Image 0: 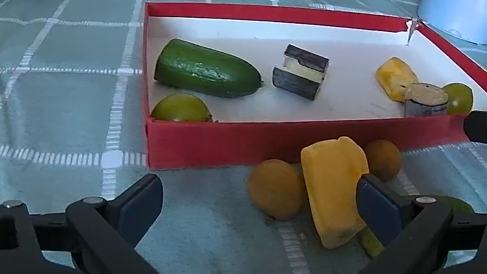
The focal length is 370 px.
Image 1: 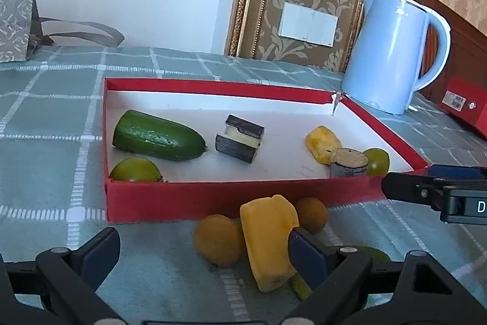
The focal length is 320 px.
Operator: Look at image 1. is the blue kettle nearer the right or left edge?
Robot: right
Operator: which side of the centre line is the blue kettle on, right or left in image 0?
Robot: right
